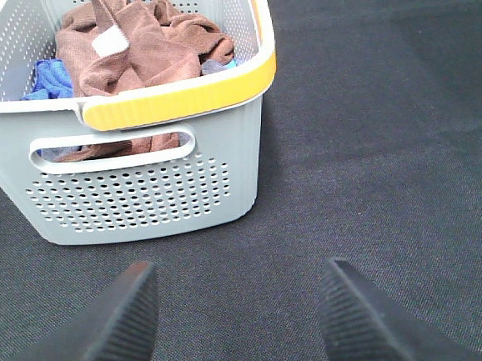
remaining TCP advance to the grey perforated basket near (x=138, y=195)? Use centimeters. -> Something like 23.3 cm.
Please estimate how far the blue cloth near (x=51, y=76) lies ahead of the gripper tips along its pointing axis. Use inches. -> Around 15.4 in to go.
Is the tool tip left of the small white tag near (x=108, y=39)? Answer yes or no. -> No.
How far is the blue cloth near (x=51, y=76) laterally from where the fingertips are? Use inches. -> Roughly 8.2 in to the left for the blue cloth near (x=51, y=76).
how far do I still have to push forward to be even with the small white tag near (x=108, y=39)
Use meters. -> Estimated 0.371 m.
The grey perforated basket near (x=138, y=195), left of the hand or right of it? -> For the grey perforated basket near (x=138, y=195), it's left.
